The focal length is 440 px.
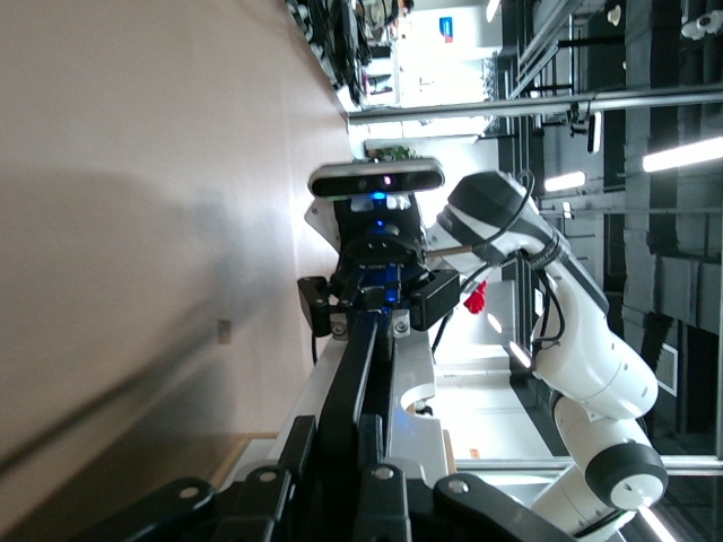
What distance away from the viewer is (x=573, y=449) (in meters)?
0.591

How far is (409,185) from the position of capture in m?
0.300

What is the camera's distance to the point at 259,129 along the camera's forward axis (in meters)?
0.547

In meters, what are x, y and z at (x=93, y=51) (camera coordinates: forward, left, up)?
(0.255, 0.160, 0.132)

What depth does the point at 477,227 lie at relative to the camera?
0.473 meters

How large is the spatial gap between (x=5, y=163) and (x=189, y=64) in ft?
0.711

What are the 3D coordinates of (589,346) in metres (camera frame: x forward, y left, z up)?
(0.543, -0.280, -0.088)

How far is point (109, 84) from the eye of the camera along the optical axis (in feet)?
0.878

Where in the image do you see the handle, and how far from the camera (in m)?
(358, 361), 0.192 m

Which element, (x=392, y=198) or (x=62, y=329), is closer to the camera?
(x=62, y=329)

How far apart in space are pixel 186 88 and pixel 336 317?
0.237 m

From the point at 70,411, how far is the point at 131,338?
61 millimetres

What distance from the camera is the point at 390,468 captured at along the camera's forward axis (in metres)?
0.120

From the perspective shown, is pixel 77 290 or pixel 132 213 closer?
pixel 77 290

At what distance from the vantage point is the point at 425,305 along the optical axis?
0.988 ft

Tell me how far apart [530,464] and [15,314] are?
1.517m

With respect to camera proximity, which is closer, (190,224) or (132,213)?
(132,213)

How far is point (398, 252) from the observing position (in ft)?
1.000
